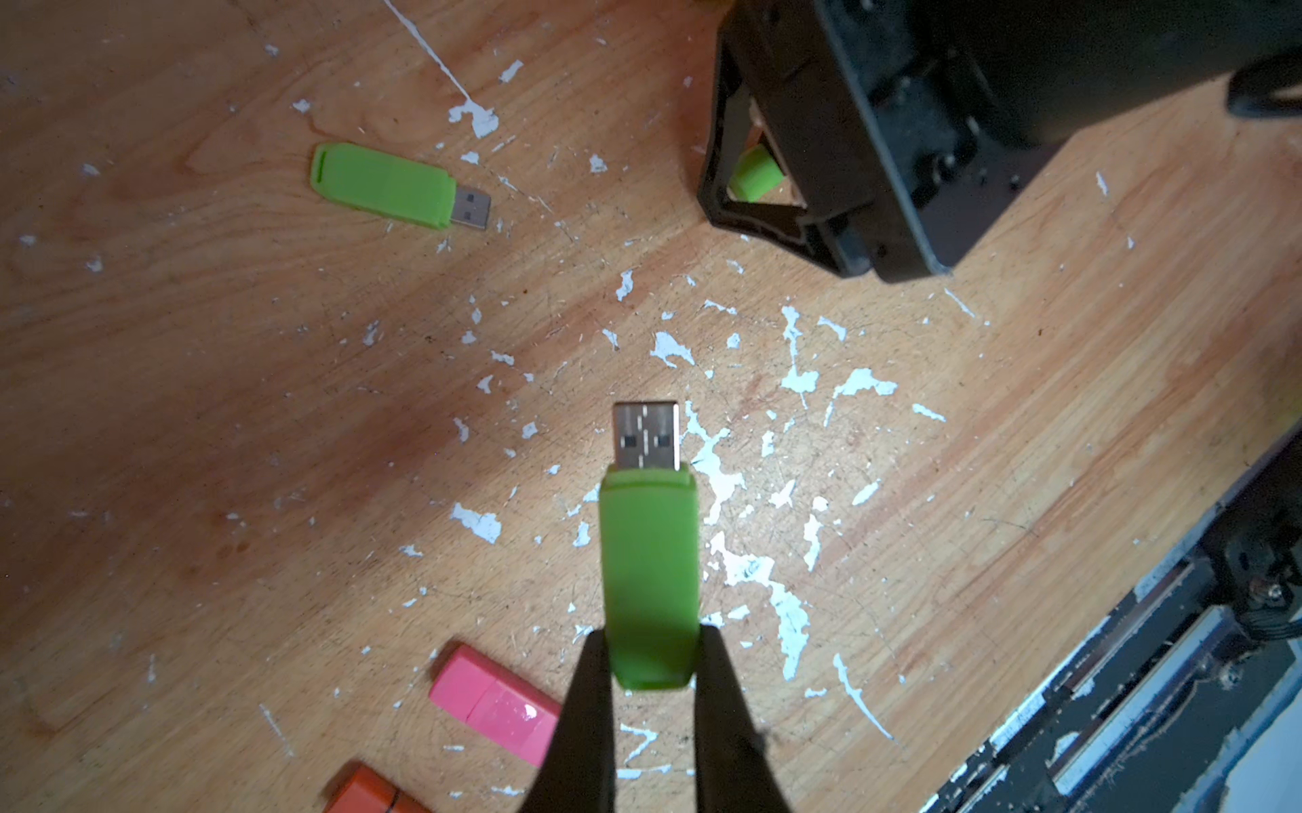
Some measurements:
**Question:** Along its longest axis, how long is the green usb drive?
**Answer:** 5.2 centimeters.

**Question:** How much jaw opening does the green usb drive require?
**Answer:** 1.8 centimeters.

